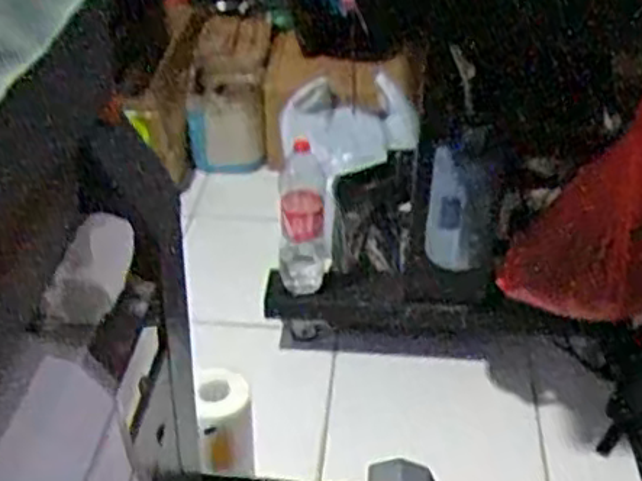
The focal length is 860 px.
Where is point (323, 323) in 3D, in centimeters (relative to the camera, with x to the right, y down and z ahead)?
(0.6, 15.9, 163.5)

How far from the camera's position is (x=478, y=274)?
5.171 feet

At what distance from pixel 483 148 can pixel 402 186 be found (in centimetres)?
49.5

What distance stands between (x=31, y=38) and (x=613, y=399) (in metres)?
1.398

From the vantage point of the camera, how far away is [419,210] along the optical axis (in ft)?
5.717

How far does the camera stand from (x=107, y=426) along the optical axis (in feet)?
1.252

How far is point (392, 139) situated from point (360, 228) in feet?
0.821

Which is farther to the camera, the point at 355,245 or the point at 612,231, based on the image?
the point at 355,245

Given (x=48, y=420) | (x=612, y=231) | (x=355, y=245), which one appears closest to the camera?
(x=48, y=420)

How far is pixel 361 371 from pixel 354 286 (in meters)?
0.168

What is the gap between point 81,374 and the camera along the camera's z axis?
372 millimetres

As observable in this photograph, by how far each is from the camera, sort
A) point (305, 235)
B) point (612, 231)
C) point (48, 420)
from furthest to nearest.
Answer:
point (305, 235)
point (612, 231)
point (48, 420)

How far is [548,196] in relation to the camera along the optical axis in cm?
147.5

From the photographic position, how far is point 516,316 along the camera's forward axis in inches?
62.87

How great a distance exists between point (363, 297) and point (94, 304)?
1.259 m

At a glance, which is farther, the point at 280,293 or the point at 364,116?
the point at 364,116

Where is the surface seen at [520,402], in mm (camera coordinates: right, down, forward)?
(367, 296, 1561)

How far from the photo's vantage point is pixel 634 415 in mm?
1478

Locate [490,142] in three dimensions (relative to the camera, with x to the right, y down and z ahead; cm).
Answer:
(26.2, -15.1, 131.5)

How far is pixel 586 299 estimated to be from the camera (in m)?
1.376

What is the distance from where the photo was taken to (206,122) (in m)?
1.865

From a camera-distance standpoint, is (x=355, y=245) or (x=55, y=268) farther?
(x=355, y=245)

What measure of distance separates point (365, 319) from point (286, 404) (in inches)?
8.90
